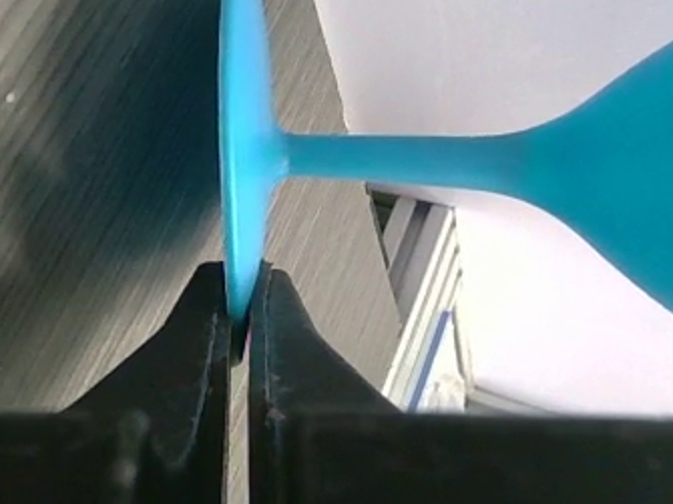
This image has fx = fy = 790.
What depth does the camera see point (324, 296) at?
About 25.7 cm.
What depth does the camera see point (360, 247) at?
About 28.0 cm.
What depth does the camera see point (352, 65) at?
About 32.0 cm.
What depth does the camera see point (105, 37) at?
About 12.1 cm.
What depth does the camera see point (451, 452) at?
About 3.5 cm.
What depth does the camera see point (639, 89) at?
About 13.5 cm.
